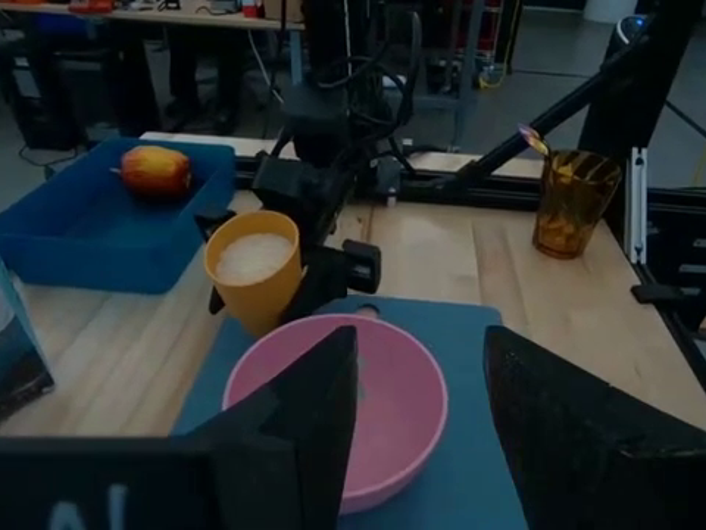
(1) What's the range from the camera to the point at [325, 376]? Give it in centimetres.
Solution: 7.9 cm.
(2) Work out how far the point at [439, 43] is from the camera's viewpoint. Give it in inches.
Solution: 136.1 in.
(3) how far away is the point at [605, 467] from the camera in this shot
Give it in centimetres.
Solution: 5.8 cm.
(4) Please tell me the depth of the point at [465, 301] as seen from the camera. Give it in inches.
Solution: 20.4 in.
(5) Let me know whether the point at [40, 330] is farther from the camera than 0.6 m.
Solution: No.
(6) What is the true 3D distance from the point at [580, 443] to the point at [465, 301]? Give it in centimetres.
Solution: 46.3 cm.
